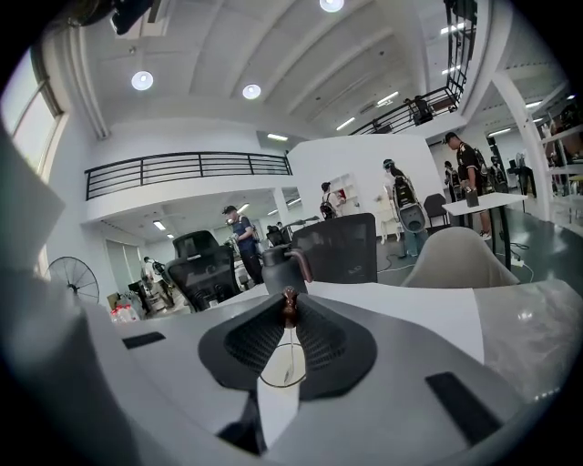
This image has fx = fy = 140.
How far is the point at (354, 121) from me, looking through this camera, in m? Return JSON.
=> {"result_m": 5.85}
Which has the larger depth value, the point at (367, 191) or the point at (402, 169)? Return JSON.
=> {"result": "point at (367, 191)"}
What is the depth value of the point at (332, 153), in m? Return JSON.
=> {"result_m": 3.45}
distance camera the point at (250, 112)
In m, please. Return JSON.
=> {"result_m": 4.21}
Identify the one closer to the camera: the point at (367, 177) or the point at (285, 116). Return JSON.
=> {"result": "point at (367, 177)"}
